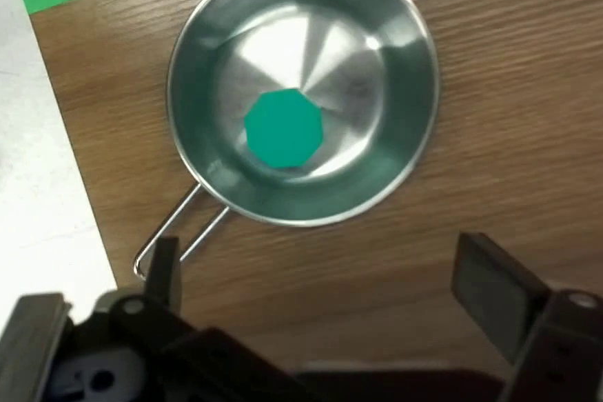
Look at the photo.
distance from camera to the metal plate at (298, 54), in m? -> The metal plate at (298, 54) sits about 0.282 metres away.
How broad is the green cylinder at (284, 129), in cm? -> I'd put it at 4.4 centimetres.
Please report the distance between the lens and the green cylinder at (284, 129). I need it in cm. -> Depth: 29.1 centimetres.
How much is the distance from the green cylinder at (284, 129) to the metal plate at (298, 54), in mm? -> Close to 42 millimetres.
